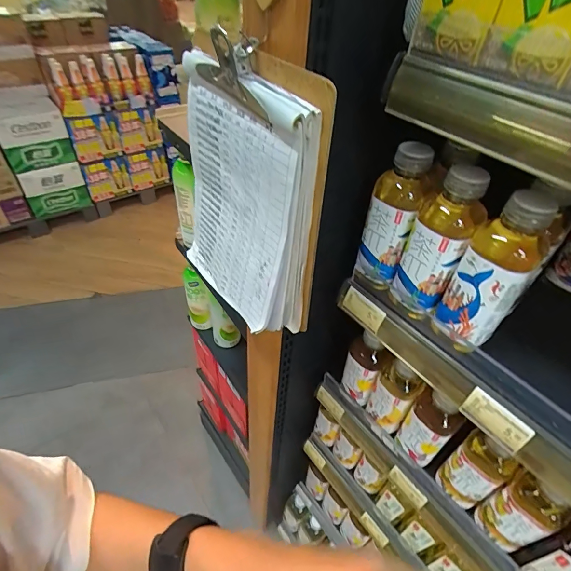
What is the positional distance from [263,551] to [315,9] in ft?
1.437

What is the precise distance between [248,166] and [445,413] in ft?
1.367

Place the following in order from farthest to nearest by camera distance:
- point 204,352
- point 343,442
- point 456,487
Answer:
point 204,352
point 343,442
point 456,487

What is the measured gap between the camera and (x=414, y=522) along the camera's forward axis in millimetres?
661

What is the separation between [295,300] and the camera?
17.43 inches

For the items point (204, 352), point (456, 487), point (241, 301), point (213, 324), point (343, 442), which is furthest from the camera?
point (204, 352)

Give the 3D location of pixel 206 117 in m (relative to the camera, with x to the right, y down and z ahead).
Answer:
(-0.089, -0.187, 0.409)

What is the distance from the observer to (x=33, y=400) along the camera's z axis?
1.803m

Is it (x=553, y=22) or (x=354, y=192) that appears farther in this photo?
(x=354, y=192)

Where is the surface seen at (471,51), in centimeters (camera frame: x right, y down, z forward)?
(15.0, -18.9, 29.6)

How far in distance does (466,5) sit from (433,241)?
203mm

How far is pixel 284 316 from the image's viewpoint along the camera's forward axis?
18.07 inches

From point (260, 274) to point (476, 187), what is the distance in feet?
0.799

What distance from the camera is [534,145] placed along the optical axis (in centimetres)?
37.5

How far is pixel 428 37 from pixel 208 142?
239 millimetres

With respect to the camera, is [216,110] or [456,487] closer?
[216,110]

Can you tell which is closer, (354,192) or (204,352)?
(354,192)

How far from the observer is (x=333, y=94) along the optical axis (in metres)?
0.287

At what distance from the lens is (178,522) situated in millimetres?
309

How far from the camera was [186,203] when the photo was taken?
0.848 metres

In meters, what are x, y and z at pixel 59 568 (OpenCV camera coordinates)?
(-0.189, 0.236, 0.306)

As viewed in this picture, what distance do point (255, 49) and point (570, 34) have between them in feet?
0.777

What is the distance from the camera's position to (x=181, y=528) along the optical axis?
302mm
